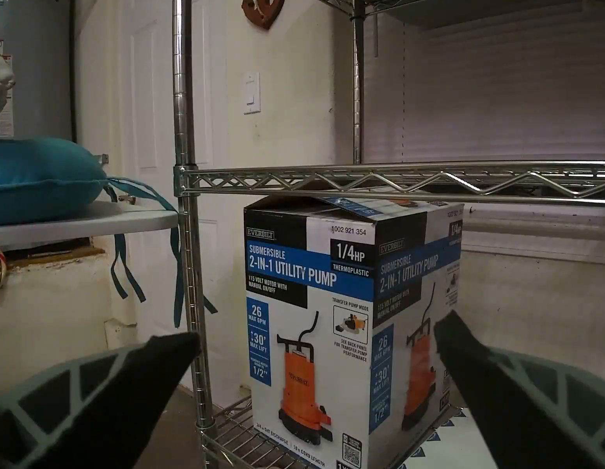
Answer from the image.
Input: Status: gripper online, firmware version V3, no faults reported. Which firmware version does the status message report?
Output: The status message reports firmware version V3.
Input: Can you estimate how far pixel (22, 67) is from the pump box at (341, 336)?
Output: 2.08 meters
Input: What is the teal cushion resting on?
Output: The teal cushion is resting on a white surface to the left of the metal shelving.
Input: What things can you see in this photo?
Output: There is a wire shelving unit, a cardboard box, a teal cushion with ties, a white surface, a door, a light switch and two dark gripper fingers.
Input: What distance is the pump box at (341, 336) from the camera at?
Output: 0.41 meters
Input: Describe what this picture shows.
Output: A gripper's two dark fingers reach toward a utility pump box standing on a metal wire shelf, with a teal cushion off to the left and a pale wall and door behind.
